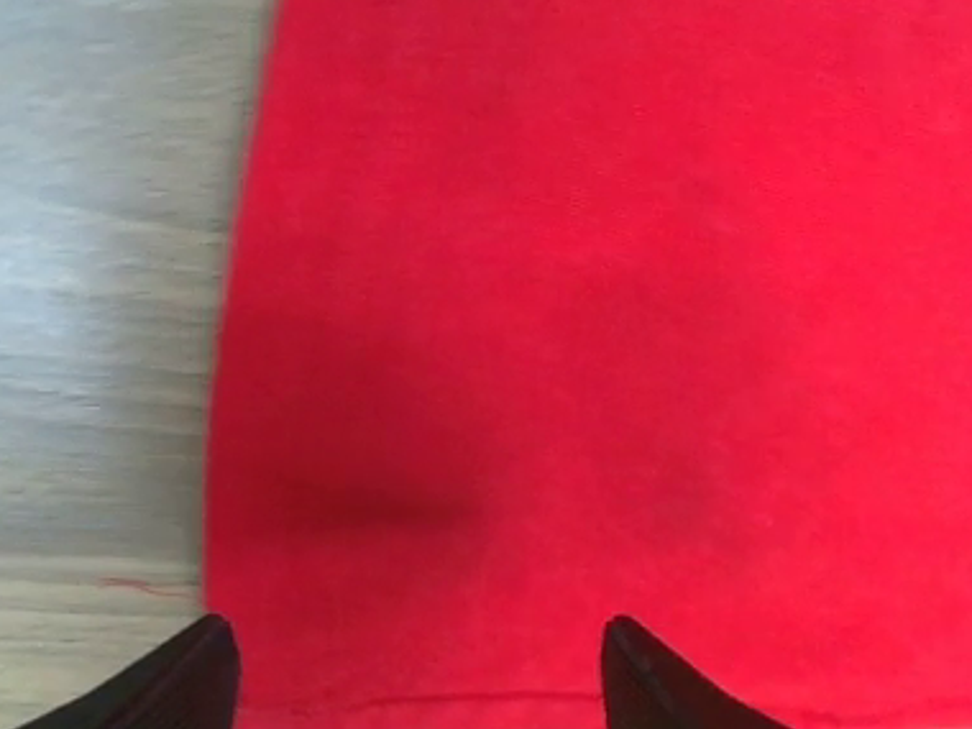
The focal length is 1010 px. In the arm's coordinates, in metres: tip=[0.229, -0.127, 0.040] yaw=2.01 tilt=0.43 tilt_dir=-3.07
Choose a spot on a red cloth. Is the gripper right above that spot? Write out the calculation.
Red cloth: pixel (758, 272)
Going straight down, the gripper lands at: (390, 549)
Gap right in the picture ≈ 0.061 m
Gap up in the picture ≈ 0.047 m
Picture right, in the arm's axes = (cos(yaw), sin(yaw)) = (cos(2.01), sin(2.01)) = (-0.425, 0.905)
Picture up, in the arm's axes = (-sin(yaw), cos(yaw)) = (-0.905, -0.425)
Move = gap right × picture right + gap up × picture up = 0.061 × (-0.425, 0.905) + 0.047 × (-0.905, -0.425) = (-0.068, 0.035) m
New position = tip + move = (0.229, -0.127) + (-0.068, 0.035) = (0.161, -0.092) m
Distance to move = √((-0.068)² + 0.035²) = 0.076 m
Lined up (within 0.02 m)? 0.076 ≥ 0.02, so no
